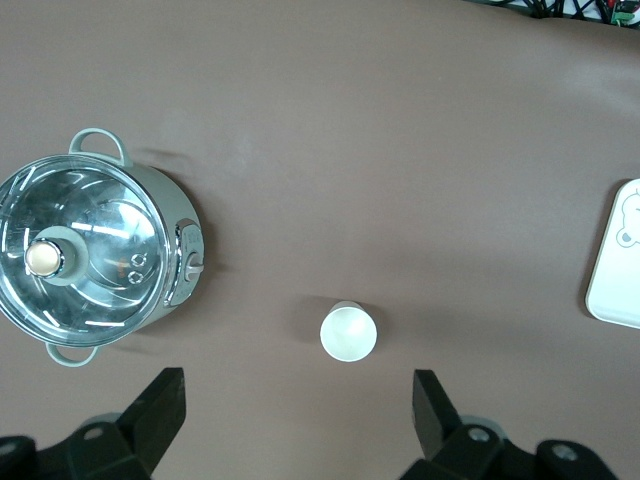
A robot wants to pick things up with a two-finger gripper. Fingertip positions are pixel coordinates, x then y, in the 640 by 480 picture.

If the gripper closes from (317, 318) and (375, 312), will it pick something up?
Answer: Yes

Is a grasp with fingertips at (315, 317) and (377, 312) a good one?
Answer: Yes

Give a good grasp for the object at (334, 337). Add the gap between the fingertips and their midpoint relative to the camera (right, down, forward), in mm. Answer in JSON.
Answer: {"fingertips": [[316, 331], [378, 324]], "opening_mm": 90, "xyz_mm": [35, 120, 557]}

